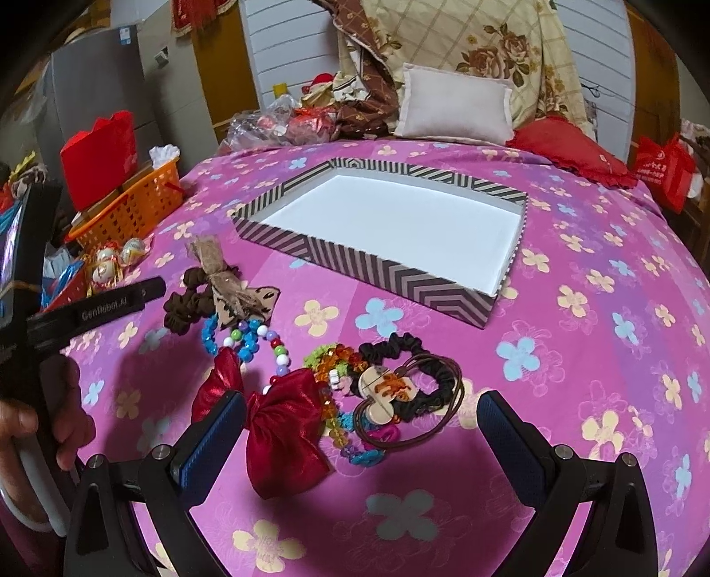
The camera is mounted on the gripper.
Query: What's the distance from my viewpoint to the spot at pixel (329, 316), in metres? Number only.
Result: 0.230
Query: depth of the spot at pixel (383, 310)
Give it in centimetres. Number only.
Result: 22.7
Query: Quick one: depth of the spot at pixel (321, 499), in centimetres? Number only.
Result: 13.5
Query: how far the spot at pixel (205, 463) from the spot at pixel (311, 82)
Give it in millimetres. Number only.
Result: 1346
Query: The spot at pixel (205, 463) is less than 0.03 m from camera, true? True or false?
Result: False.
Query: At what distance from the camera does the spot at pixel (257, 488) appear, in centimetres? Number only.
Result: 12.5
